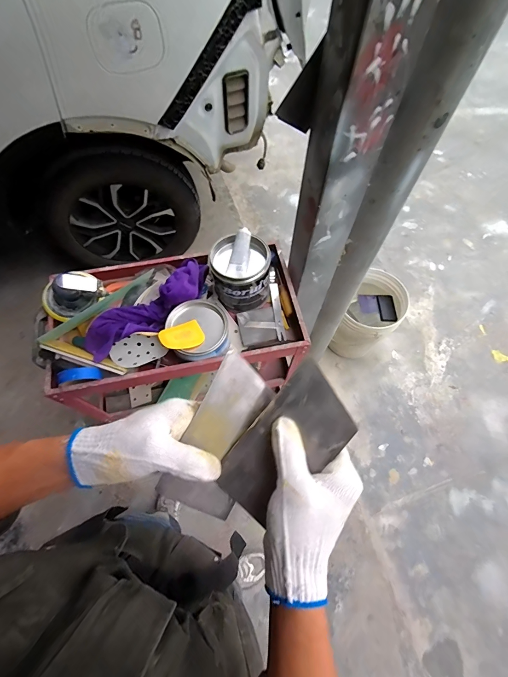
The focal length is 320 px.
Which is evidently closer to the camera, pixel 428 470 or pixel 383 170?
pixel 383 170

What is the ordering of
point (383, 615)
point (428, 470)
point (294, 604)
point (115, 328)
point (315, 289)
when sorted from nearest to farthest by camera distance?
point (294, 604)
point (115, 328)
point (315, 289)
point (383, 615)
point (428, 470)

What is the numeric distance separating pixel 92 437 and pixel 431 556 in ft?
4.813

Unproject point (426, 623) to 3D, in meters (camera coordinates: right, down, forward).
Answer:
(0.619, 1.024, 1.141)

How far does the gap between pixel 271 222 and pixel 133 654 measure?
78.46 inches

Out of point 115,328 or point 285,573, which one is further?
point 115,328

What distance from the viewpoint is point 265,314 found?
89.0cm

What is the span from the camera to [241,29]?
98.2cm

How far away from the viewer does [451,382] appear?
151.4 centimetres

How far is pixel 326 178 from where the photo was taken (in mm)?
577

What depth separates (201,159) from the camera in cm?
134.7

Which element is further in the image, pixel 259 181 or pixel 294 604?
pixel 259 181

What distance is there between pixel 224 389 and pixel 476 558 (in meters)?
1.515

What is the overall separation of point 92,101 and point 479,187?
2273mm

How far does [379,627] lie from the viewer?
1.130 m

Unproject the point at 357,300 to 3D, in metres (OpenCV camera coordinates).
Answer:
(0.460, -0.168, 1.418)

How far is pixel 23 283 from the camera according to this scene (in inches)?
68.72

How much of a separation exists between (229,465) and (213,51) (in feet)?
3.986

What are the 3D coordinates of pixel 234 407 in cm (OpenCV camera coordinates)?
(-1.9, 6.5, 30.1)

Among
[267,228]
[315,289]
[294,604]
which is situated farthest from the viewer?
[267,228]

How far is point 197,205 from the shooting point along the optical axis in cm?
151.9

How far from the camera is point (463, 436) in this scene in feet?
4.784

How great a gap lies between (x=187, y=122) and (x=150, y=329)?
2.777 feet
